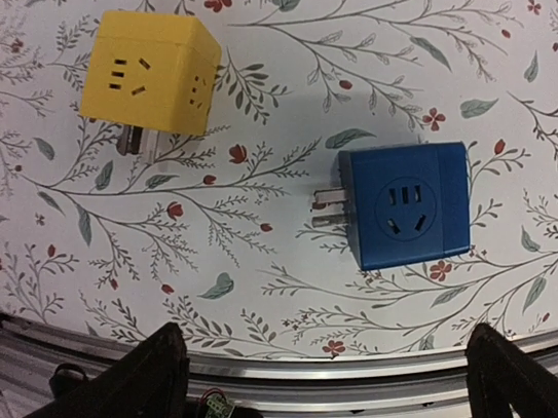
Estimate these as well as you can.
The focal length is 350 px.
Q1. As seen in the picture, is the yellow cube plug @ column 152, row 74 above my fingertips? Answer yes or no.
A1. Yes.

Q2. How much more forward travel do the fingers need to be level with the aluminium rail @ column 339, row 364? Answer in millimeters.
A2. 86 mm or so.

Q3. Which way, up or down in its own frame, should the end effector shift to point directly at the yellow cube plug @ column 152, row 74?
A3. Shift up.

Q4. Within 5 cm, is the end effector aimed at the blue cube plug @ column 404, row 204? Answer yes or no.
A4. Yes.

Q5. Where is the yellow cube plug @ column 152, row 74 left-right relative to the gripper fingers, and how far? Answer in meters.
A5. Estimate: 0.084 m left.

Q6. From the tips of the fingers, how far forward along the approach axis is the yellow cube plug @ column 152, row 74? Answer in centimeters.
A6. Around 9.4 cm forward.

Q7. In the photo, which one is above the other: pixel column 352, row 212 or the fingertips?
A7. In the photo, pixel column 352, row 212 is above the fingertips.

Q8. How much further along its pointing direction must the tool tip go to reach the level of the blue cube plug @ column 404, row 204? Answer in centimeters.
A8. Roughly 7.9 cm ahead of the tips.

